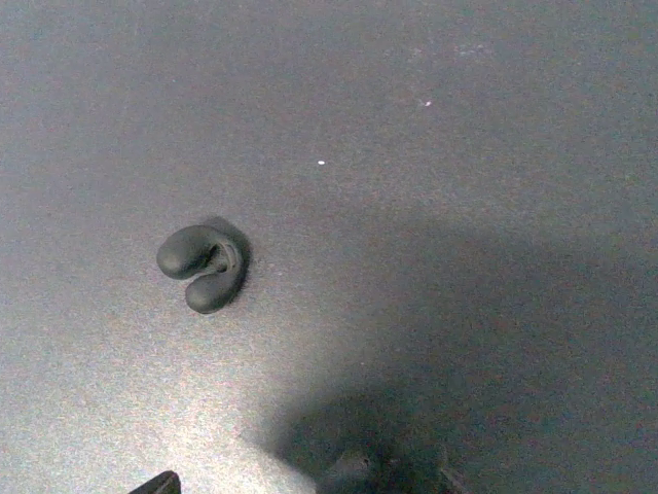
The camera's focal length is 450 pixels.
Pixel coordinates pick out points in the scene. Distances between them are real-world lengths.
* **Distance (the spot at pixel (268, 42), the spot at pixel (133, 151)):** 61 millimetres
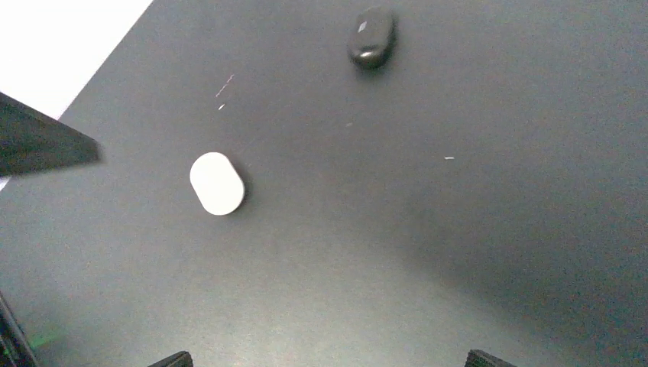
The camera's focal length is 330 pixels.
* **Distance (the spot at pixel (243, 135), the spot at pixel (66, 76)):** 390 millimetres
